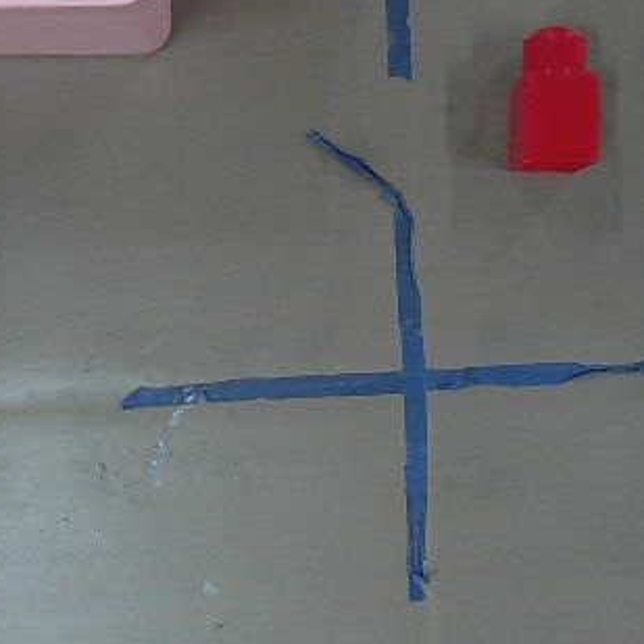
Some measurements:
Input: So how long's the red block? [centimeters] Leave out the unit.
Output: 5.9
Input: check: width of the red block < 2 cm? Answer yes or no.
Output: No
